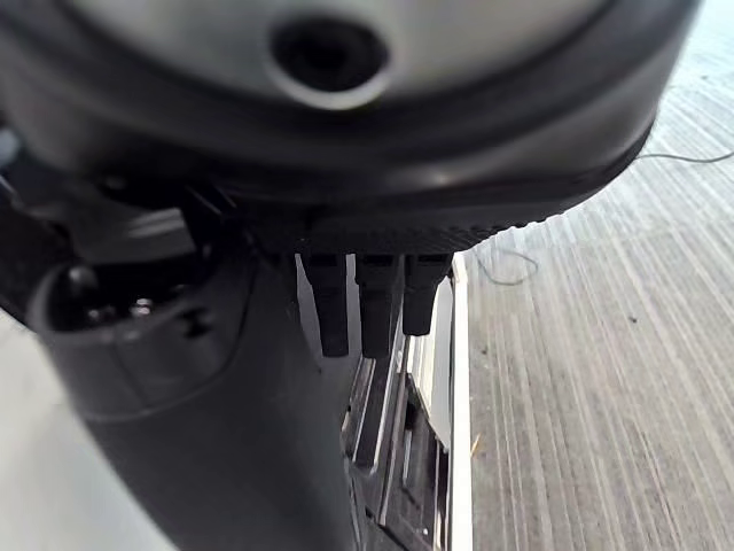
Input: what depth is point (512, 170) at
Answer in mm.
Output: Roughly 56 mm.
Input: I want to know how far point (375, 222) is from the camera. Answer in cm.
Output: Depth: 6.3 cm.
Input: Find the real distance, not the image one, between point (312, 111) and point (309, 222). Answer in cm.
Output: It comes to 1.9 cm.
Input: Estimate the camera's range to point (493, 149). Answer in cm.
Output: I'd estimate 5.4 cm.
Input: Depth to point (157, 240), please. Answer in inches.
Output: Maybe 1.8 in.
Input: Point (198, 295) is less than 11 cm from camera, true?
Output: yes
